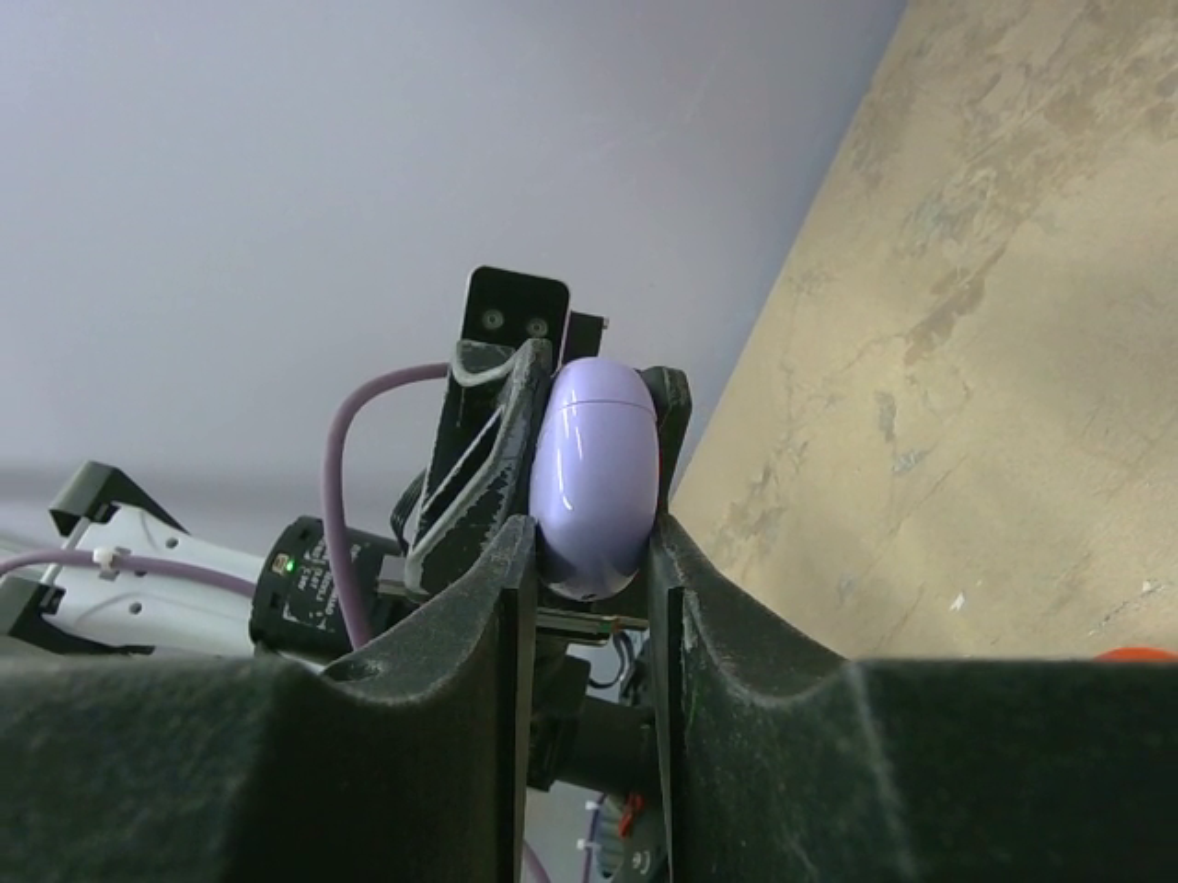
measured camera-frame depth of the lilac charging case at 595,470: 13 cm.
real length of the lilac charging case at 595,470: 5 cm.
